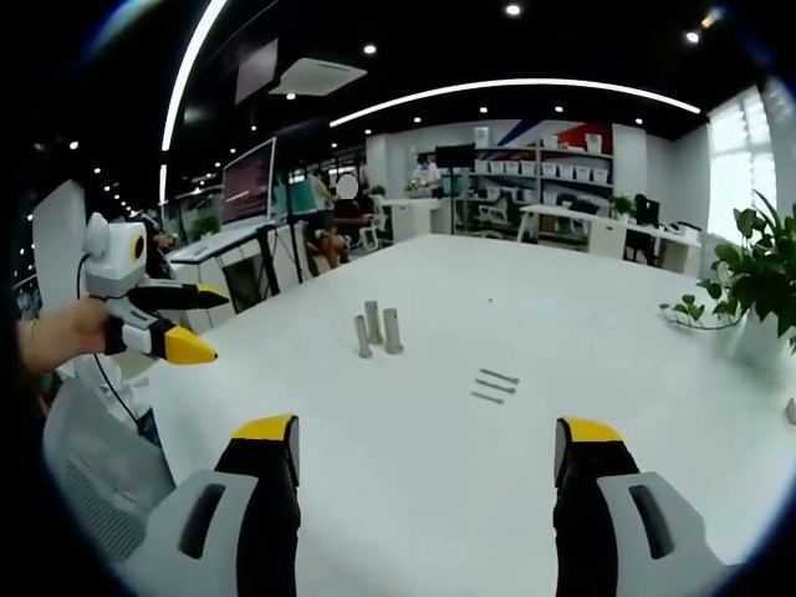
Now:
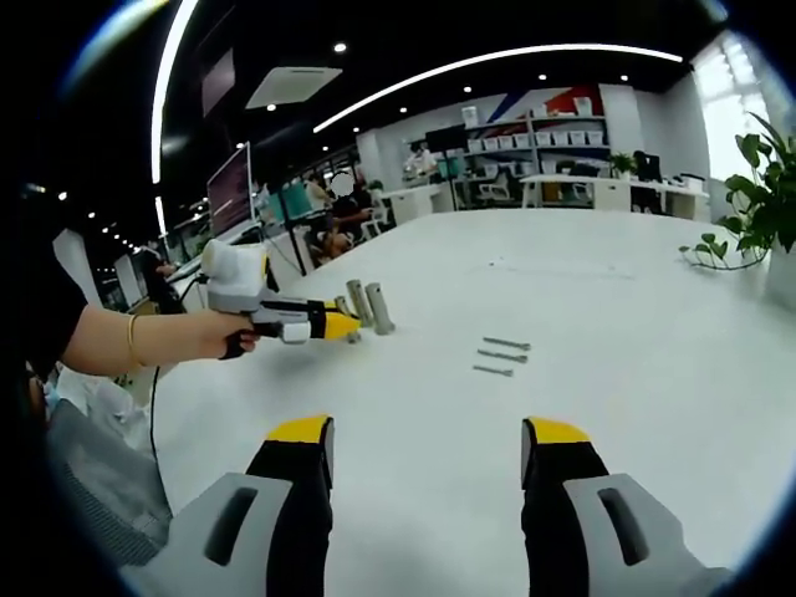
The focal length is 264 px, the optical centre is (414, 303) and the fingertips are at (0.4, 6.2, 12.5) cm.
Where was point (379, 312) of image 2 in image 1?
[392, 334]
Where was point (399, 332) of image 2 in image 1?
[406, 353]
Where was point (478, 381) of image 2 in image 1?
[473, 406]
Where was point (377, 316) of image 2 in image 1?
[389, 337]
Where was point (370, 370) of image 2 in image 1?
[378, 385]
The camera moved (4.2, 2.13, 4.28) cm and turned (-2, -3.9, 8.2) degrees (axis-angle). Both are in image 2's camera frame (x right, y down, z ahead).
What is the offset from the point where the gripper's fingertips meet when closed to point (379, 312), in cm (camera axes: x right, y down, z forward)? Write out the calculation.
Match in image 1: (392, 334)
Lens distortion: small
Without the rotation = (392, 334) rotated by (2, 3.9, -8.2) degrees = (414, 326)
Shift in x = 414 - 379 = 35 px
Pixels from centre = 414 - 414 = 0 px
Depth = (focal length * move right - pixels from centre * move ahead) / shift = (264 * 4.2 - 0 * 4.28) / 35 = (1108.8 - 0) / 35 = 1108.8 / 35 = 31.7 cm
Right of the camera = (x - centre x) * depth / focal length = (379 - 414) * 31.7 / 264 = -4.2 cm
Down from the camera = (y - centre y) * depth / focal length = (312 - 303) * 31.7 / 264 = 1.1 cm
From the fingertips = (right, down, depth) - fingertips = (-4.2, 1.1, 31.7) - (0.4, 6.2, 12.5) = (-4.6, -5.1, 19.2) cm
If I closed now, would that point be between the fingertips? no
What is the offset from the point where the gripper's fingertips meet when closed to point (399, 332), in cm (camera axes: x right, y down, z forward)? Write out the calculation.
Match in image 1: (406, 353)
Lens distortion: small
Without the rotation = (406, 353) rotated by (2, 3.9, -8.2) degrees = (430, 343)
Shift in x = 430 - 399 = 31 px
Pixels from centre = 430 - 414 = 16 px
Depth = (focal length * move right - pixels from centre * move ahead) / shift = (264 * 4.2 - 16 * 4.28) / 31 = (1108.8 - 68.48) / 31 = 1040.32 / 31 = 33.6 cm
Right of the camera = (x - centre x) * depth / focal length = (399 - 414) * 33.6 / 264 = -1.9 cm
Down from the camera = (y - centre y) * depth / focal length = (332 - 303) * 33.6 / 264 = 3.7 cm
From the fingertips = (right, down, depth) - fingertips = (-1.9, 3.7, 33.6) - (0.4, 6.2, 12.5) = (-2.3, -2.5, 21.1) cm
If I closed now, would that point be between the fingertips? no
